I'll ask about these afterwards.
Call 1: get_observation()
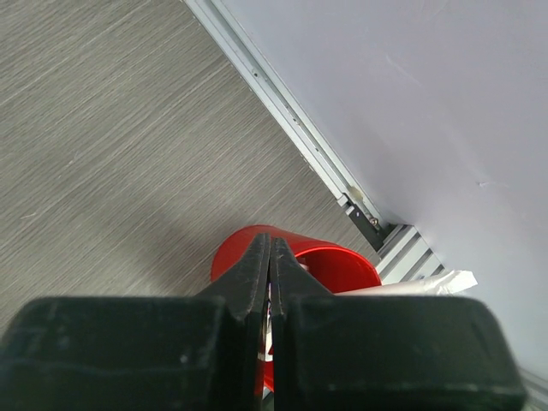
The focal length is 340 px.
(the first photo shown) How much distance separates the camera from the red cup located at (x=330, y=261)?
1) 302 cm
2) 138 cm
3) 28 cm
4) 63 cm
3) 28 cm
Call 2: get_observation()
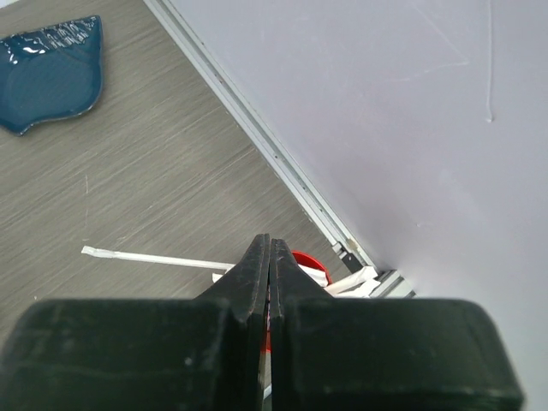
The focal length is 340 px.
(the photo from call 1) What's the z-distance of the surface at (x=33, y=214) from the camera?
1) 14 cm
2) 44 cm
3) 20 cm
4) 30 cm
4) 30 cm
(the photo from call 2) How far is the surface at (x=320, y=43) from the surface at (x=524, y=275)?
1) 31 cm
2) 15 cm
1) 31 cm
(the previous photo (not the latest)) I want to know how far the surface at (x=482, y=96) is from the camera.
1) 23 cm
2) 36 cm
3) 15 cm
1) 23 cm
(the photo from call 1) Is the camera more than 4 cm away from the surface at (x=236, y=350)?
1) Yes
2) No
1) Yes
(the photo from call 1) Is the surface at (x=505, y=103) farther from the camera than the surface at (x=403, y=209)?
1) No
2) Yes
1) No
